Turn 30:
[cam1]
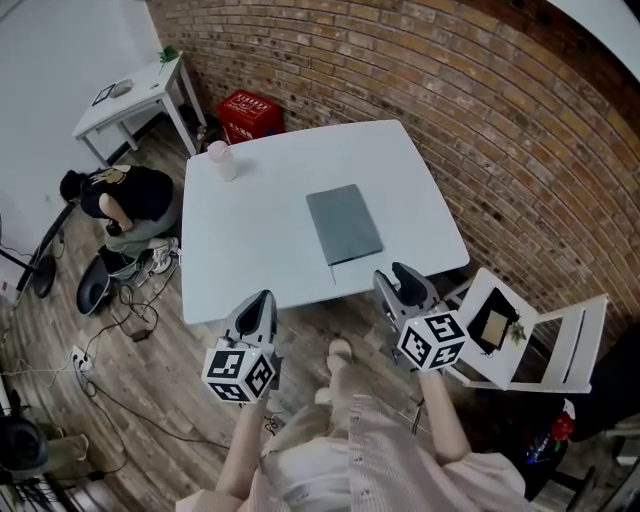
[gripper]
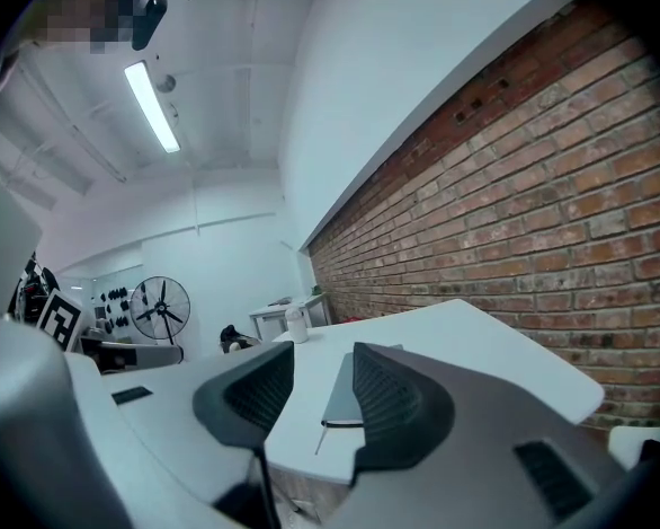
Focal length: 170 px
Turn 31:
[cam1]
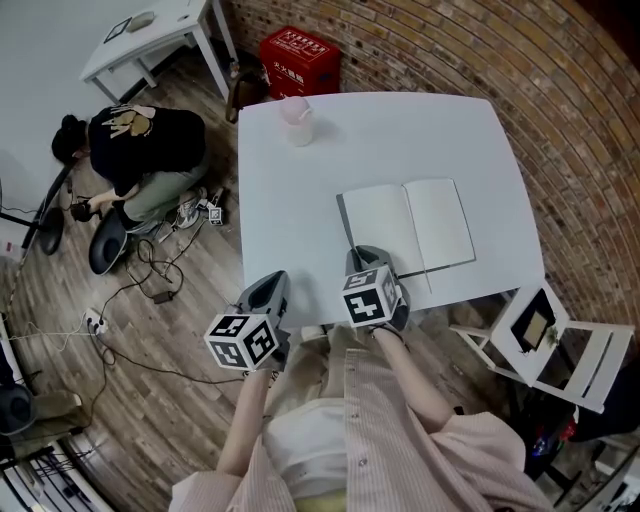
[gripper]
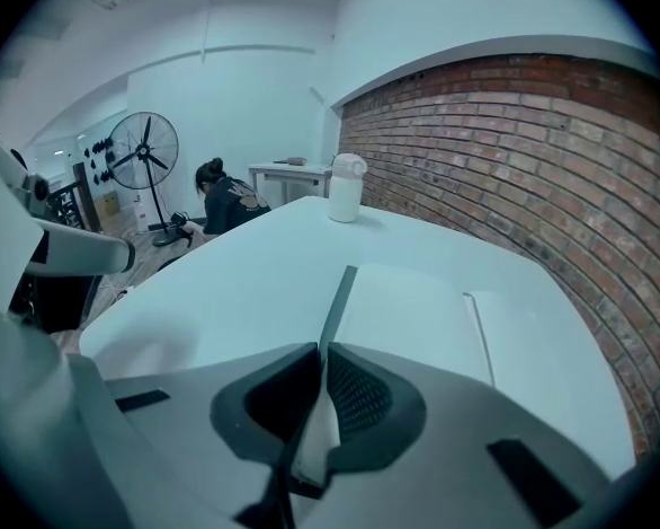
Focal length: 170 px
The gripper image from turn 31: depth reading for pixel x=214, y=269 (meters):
0.20
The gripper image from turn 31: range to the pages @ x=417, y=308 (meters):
0.16
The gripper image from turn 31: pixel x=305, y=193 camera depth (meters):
2.04
